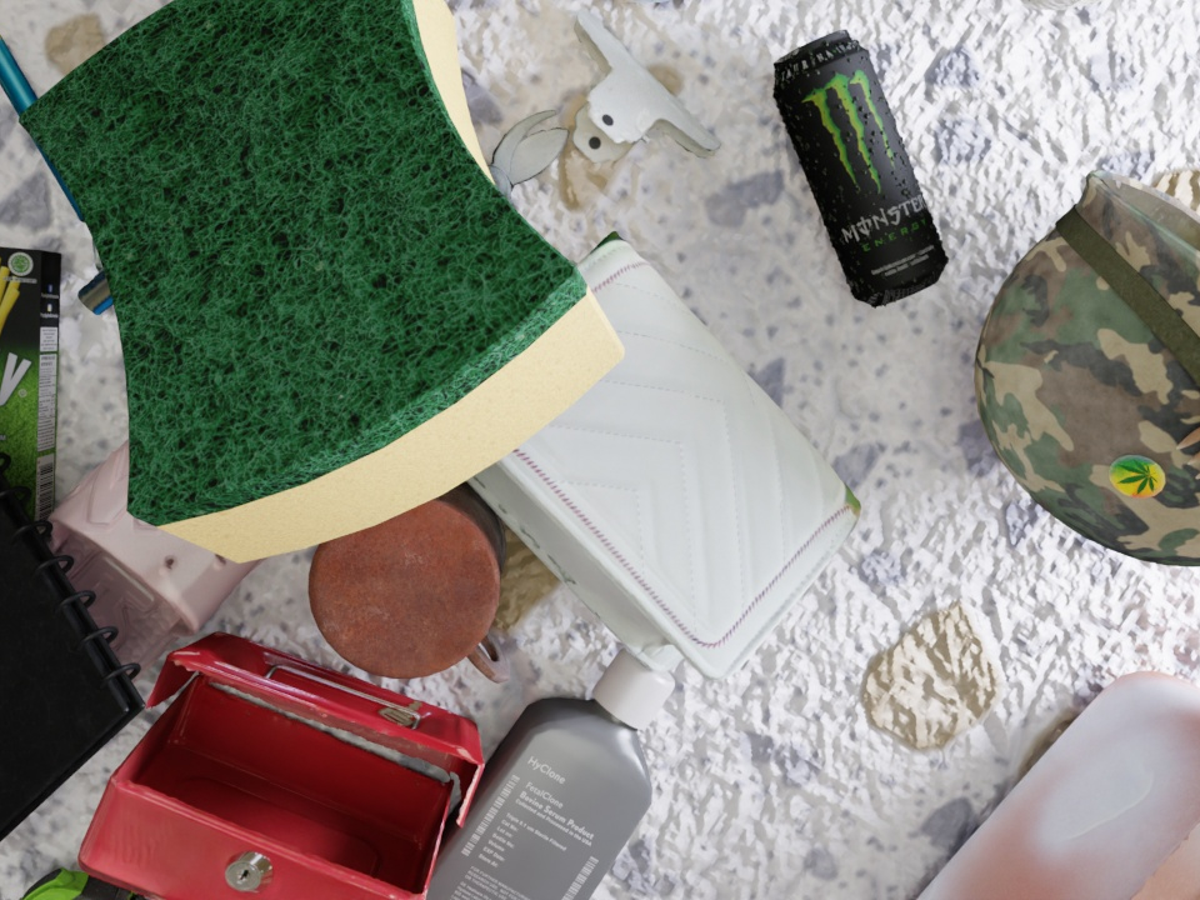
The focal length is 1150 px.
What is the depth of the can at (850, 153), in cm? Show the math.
Edges: (806, 43), (906, 297)
Actual span ~ 14.3 cm
Apparent span = sqrt((906 - 806)**2 + (297 - 43)**2) = 273 px
Distance from the camera = focal length * actual span / apparent span = 1150 * 14.3 / 273 = 60.2 cm
